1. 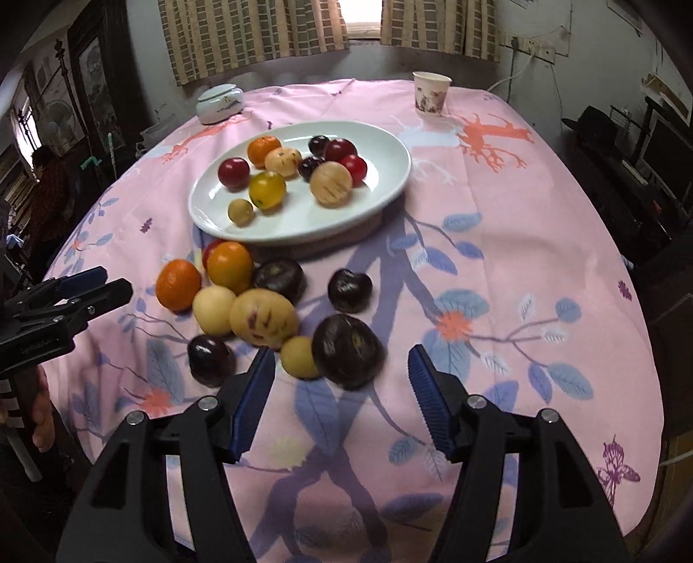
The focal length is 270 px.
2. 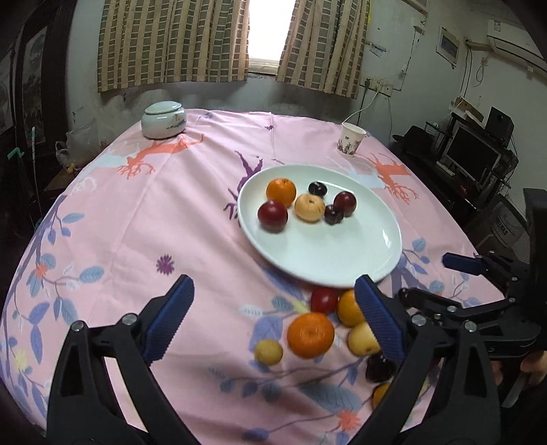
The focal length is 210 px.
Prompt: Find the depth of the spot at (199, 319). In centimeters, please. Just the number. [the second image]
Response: 18.7

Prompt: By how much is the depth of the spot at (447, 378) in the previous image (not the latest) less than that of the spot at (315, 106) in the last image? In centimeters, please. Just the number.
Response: 103.4

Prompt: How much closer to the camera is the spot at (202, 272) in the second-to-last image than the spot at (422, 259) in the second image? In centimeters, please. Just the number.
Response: 6.9

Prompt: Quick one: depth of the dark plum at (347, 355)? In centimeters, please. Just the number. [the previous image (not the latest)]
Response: 14.4

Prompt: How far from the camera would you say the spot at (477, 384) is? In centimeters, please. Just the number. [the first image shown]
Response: 14.7

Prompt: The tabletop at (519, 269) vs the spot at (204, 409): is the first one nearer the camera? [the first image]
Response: no

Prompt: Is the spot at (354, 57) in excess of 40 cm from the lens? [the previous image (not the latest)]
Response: yes

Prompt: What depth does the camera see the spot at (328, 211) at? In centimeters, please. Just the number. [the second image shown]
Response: 31.0

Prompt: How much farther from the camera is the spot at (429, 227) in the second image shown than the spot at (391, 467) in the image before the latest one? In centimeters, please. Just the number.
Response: 22.6

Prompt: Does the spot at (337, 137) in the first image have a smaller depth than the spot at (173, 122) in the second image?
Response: yes

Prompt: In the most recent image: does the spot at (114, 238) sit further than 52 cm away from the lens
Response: no

